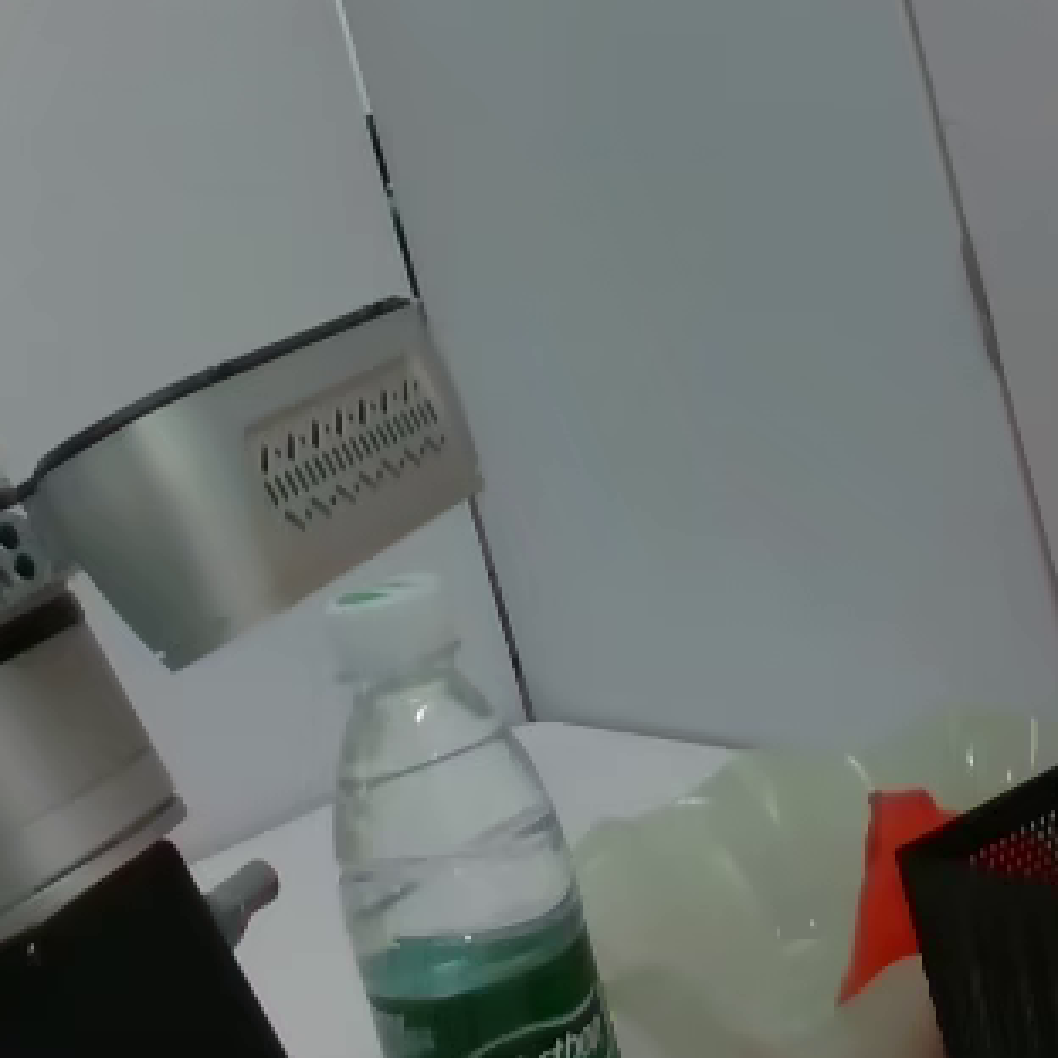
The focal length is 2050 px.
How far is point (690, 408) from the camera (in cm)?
89.9
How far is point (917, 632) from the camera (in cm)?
80.9
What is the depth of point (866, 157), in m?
0.77
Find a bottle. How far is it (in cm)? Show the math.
Location: (452, 849)
Endpoints: (344, 882), (561, 827)
Apparent span = sqrt((561 - 344)**2 + (882 - 827)**2) = 224 px
True span ~ 5.6 cm
Distance from the camera = focal length * true span / apparent span = 2050 * 5.6 / 224 = 51.2 cm
